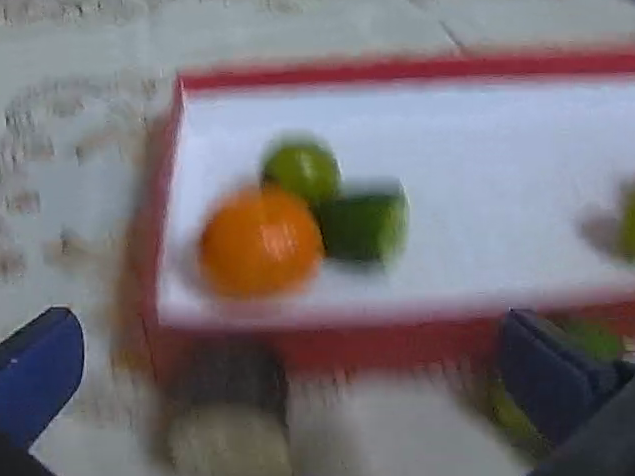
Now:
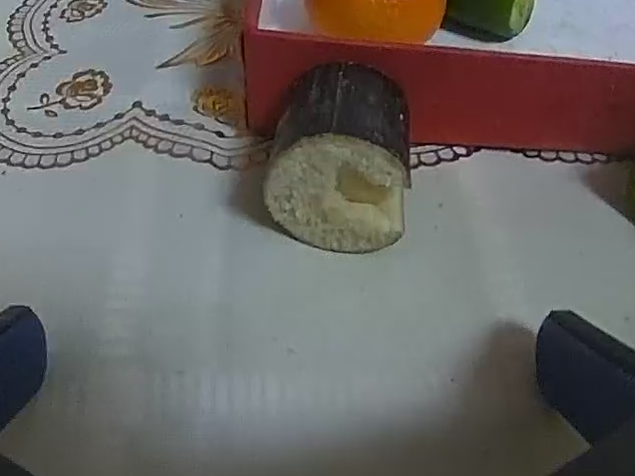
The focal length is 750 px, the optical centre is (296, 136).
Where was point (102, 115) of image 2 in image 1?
hidden
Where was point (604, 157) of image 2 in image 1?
[472, 375]
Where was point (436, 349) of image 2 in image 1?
out of view
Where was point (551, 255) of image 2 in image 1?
out of view
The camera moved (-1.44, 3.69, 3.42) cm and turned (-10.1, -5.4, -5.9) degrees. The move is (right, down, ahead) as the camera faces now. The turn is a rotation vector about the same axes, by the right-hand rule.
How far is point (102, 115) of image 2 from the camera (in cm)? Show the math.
Match in image 1: hidden, so can't triangulate
Depth by eye ≈ 21.2 cm
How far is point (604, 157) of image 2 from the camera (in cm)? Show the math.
Match in image 1: (472, 375)
Lens distortion: too large to triangulate
Depth by eye ≈ 19.9 cm
